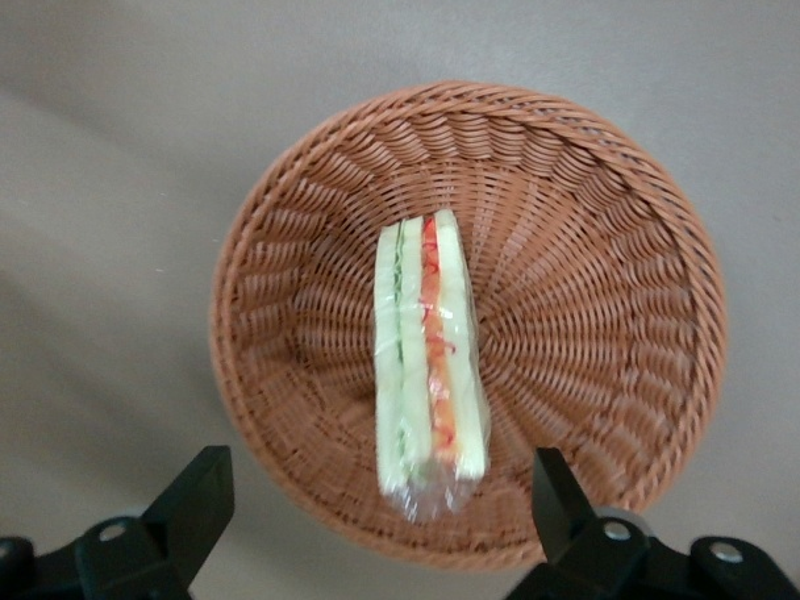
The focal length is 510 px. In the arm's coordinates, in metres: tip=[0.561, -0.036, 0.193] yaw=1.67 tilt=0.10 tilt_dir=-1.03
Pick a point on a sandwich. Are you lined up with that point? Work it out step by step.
Sandwich: at (428, 361)
Spot straight below the gripper: (415, 361)
Error right in the image ≈ 0.006 m
Error up in the image ≈ -0.001 m
Image right, in the arm's axes = (cos(yaw), sin(yaw)) = (cos(1.67), sin(1.67)) = (-0.099, 0.995)
Image up, in the arm's axes = (-sin(yaw), cos(yaw)) = (-0.995, -0.099)
Move = error right · image right + error up · image up = 0.006 · (-0.099, 0.995) + (-0.001) · (-0.995, -0.099) = (0.000, 0.006) m
Target = tip + move = (0.561, -0.036) + (0.000, 0.006) = (0.561, -0.030) m
Length of the move = √(0.000² + 0.006²) = 0.006 m
Lined up (within 0.02 m)? 0.006 < 0.02, so yes
